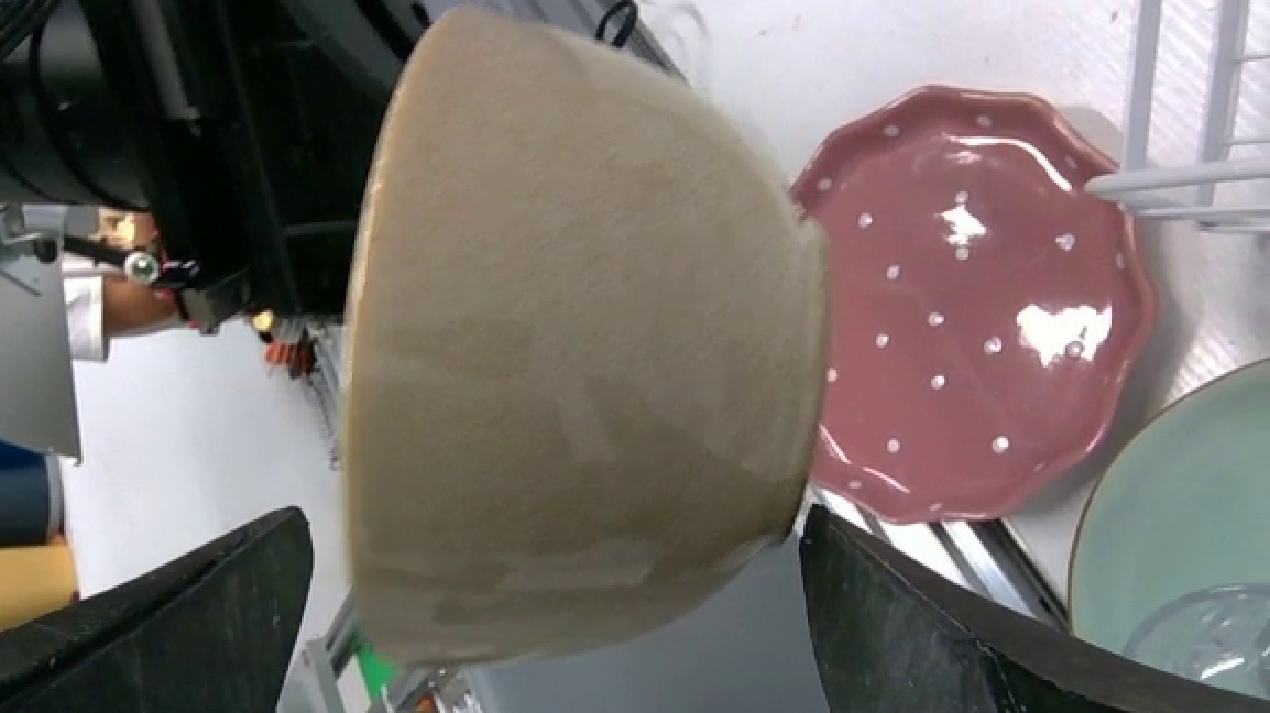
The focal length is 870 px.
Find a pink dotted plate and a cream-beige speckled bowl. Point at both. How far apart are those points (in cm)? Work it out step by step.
Pink dotted plate: at (993, 291), depth ≈ 37.7 cm
Cream-beige speckled bowl: at (588, 324), depth ≈ 11.3 cm
Gap across the image ≈ 18.5 cm
Depth gap = 37.7 − 11.3 = 26.4 cm
Total distance = √(gap across the image² + depth gap²) = √(18.5² + 26.4²) = 32.2 cm
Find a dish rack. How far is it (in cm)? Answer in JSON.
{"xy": [1233, 144], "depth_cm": 30.6}
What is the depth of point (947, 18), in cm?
39.8
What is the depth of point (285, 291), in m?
0.206
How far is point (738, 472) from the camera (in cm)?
12.7
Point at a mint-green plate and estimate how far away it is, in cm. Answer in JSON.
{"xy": [1174, 524], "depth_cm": 32.3}
